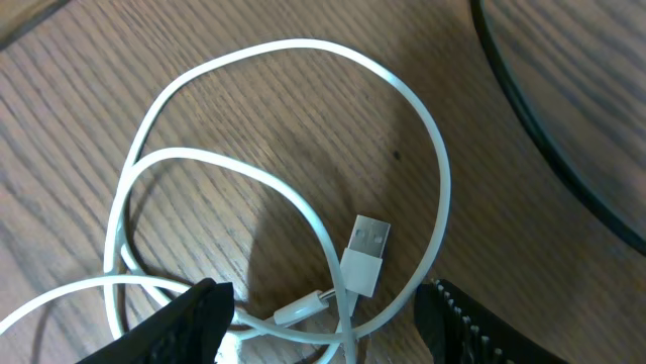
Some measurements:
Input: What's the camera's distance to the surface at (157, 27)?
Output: 135 mm.
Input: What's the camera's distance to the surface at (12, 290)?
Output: 121 mm.
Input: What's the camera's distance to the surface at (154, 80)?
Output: 132 mm.
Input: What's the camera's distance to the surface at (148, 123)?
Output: 128 mm.
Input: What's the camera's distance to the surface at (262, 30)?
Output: 133 mm.
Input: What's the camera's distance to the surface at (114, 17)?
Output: 136 mm.
